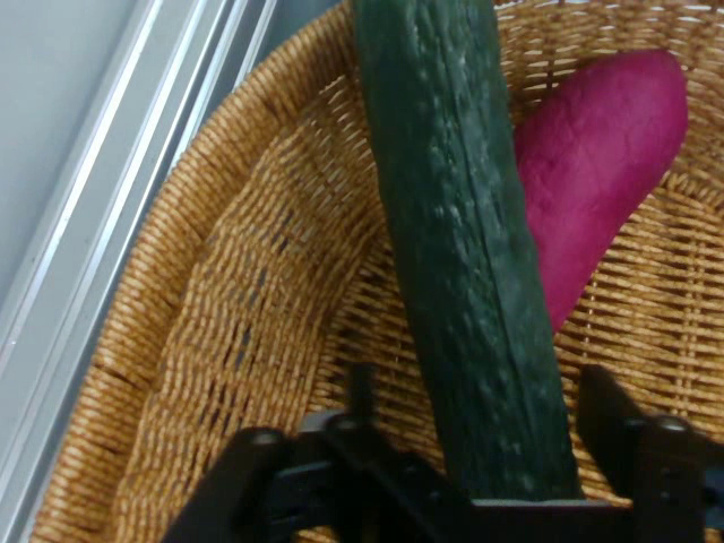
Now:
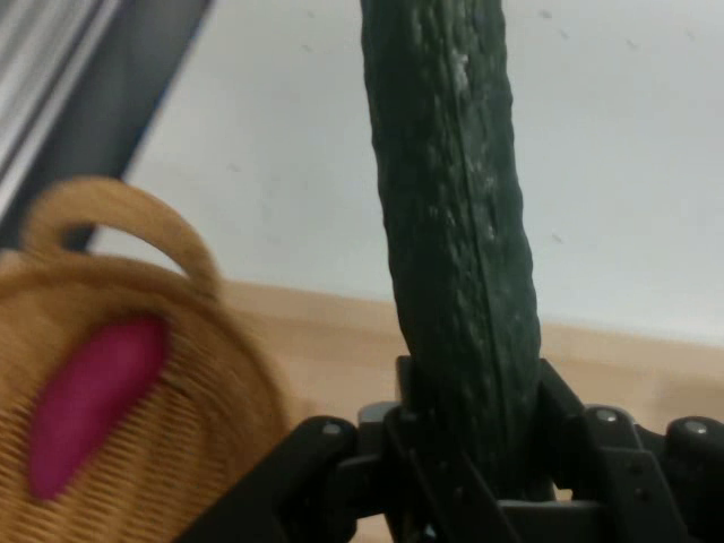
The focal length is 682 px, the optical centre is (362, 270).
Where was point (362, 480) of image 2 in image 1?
moved
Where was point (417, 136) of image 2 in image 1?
moved
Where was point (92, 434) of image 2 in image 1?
[594, 250]
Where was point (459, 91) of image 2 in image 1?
moved
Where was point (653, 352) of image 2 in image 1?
out of view
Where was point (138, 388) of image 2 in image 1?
[658, 173]
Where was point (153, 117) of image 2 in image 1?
out of view
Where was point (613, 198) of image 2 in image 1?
out of view
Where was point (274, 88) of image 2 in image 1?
out of view
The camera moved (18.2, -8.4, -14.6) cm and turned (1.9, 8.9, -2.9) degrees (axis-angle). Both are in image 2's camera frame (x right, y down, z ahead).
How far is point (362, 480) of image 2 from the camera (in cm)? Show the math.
Same point in image 1: it moved, so can't triangulate
Estimated depth ≈ 13.1 cm
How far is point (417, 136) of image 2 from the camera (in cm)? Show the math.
Same point in image 1: it moved, so can't triangulate
Estimated depth ≈ 14.0 cm
